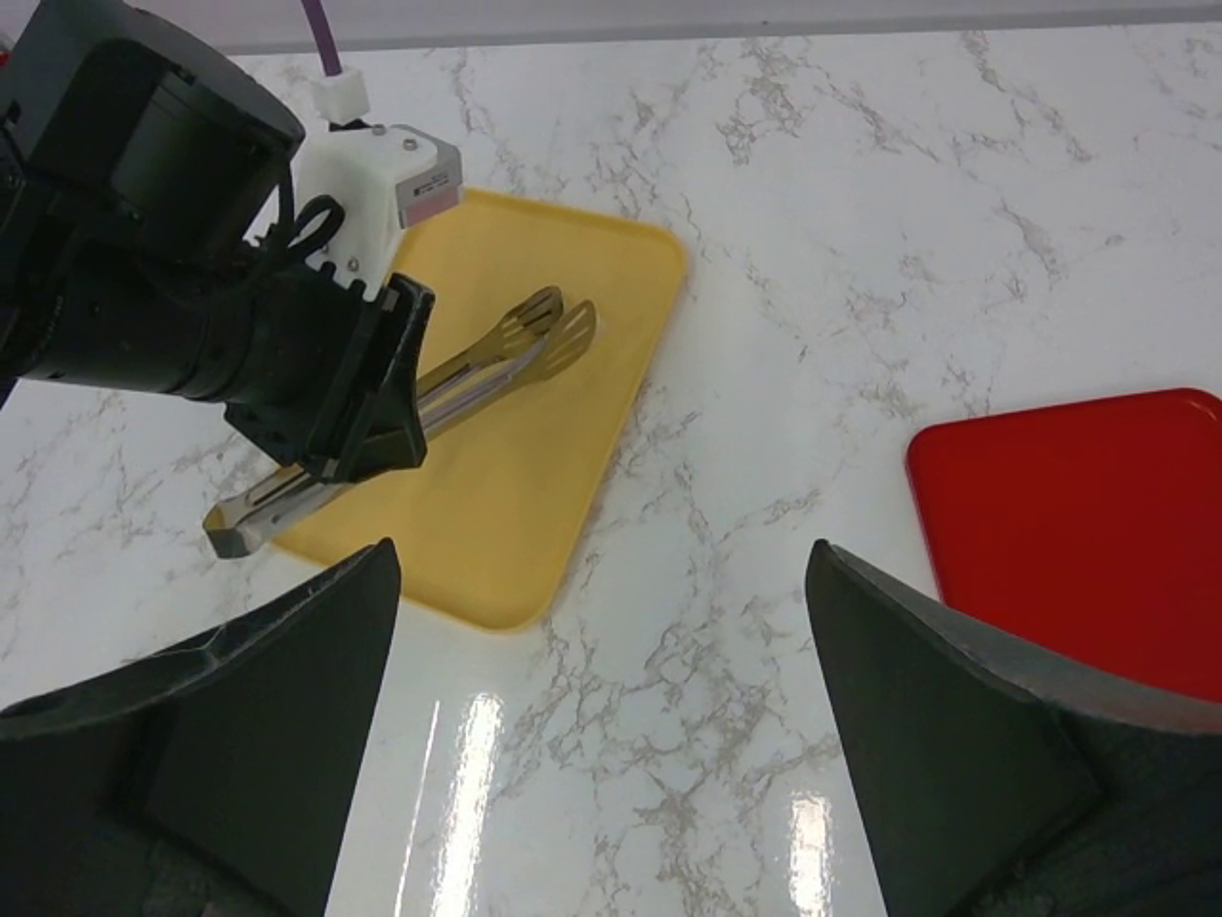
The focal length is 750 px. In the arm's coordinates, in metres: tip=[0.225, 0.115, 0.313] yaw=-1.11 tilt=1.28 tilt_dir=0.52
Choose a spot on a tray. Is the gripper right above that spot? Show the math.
Tray: pixel (554, 478)
Where the gripper would land: (695, 707)
Error right in the picture ≈ -0.084 m
Error up in the picture ≈ 0.143 m
Picture right, in the arm's axes = (cos(yaw), sin(yaw)) = (cos(-1.11), sin(-1.11)) = (0.445, -0.896)
Picture up, in the arm's axes = (-sin(yaw), cos(yaw)) = (0.896, 0.445)
Move = error right * picture right + error up * picture up = -0.084 * (0.445, -0.896) + 0.143 * (0.896, 0.445) = (0.091, 0.139) m
Goal = tip + move = (0.225, 0.115) + (0.091, 0.139) = (0.316, 0.254) m
Length of the move = sqrt(0.091^2 + 0.139^2) = 0.166 m
Lined up (within 0.02 m)? 0.166 >= 0.02, so no
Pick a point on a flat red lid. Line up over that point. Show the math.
Flat red lid: pixel (1079, 507)
Where the gripper would land: (695, 707)
Error right in the picture ≈ 0.225 m
Error up in the picture ≈ 0.104 m
Picture right, in the arm's axes = (cos(yaw), sin(yaw)) = (cos(-1.11), sin(-1.11)) = (0.445, -0.896)
Picture up, in the arm's axes = (-sin(yaw), cos(yaw)) = (0.896, 0.445)
Move = error right * picture right + error up * picture up = 0.225 * (0.445, -0.896) + 0.104 * (0.896, 0.445) = (0.193, -0.155) m
Goal = tip + move = (0.225, 0.115) + (0.193, -0.155) = (0.418, -0.040) m
Length of the move = sqrt(0.193^2 + (-0.155)^2) = 0.248 m
Lined up before moving (within 0.02 m)? 0.248 >= 0.02, so no
